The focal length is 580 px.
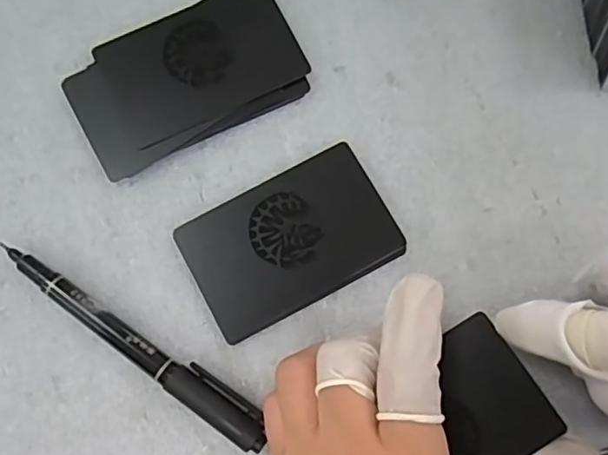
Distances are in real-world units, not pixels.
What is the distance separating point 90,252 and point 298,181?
0.307 feet

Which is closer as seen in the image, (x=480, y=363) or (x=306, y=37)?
(x=480, y=363)

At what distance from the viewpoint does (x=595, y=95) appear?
269 mm

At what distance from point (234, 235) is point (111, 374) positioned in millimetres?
76

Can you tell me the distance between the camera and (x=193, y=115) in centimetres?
25.6

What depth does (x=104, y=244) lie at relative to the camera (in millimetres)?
246

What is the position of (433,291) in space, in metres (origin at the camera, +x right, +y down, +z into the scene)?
(0.046, 0.023, 0.205)

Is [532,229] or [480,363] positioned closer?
[480,363]

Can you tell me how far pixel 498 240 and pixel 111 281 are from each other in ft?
0.55

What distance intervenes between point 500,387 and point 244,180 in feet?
0.44

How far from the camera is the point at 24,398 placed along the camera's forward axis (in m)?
0.23

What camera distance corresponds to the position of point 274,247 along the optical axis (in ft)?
0.81

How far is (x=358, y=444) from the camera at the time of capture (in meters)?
0.19

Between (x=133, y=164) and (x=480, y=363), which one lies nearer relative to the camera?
(x=480, y=363)

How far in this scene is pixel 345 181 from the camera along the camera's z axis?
0.830 ft

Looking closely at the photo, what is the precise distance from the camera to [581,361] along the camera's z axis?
204mm

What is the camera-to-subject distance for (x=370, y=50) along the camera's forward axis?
0.27 m

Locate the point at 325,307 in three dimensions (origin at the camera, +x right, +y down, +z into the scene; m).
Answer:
(0.009, 0.034, 0.245)

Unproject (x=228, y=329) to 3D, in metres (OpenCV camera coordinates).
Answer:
(-0.031, 0.042, 0.240)

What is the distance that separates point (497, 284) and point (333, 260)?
0.231 feet

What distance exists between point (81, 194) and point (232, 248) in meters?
0.07
